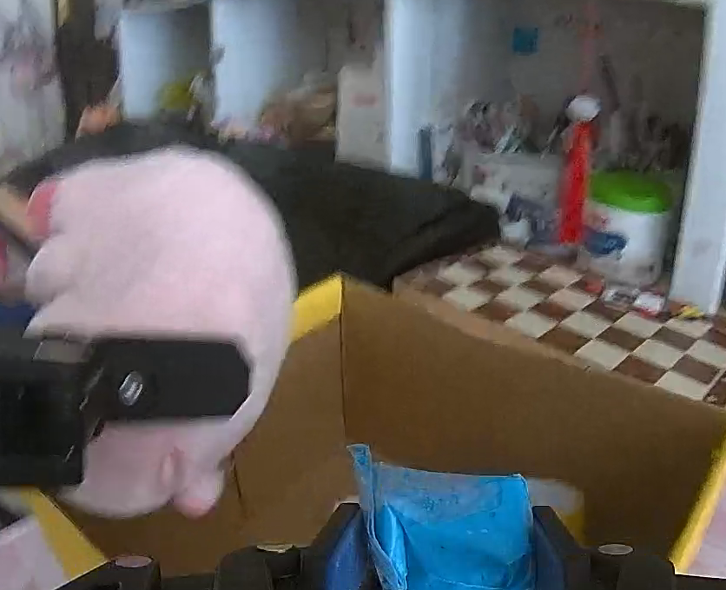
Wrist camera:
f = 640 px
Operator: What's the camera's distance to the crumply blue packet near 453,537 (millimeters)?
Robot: 124
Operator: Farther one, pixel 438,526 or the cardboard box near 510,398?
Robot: cardboard box near 510,398
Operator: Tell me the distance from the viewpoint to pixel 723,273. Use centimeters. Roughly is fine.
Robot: 48
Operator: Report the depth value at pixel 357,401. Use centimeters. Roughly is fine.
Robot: 41
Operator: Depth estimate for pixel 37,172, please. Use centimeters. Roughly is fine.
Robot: 107
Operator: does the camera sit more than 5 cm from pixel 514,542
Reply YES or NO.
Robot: YES.
